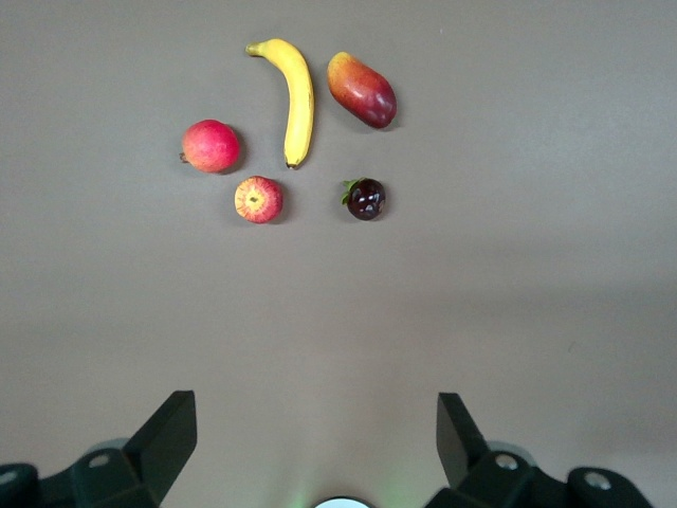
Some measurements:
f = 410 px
The z-distance from the camera to the apple near column 258, row 200 is 587 mm.
The spot at pixel column 384, row 149 sits 628 mm from the camera.
Checking the spot at pixel column 306, row 108 against the spot at pixel column 225, row 403, the farther from the camera turns out to be the spot at pixel column 225, row 403.
The spot at pixel column 88, row 284 is at a depth of 692 mm.
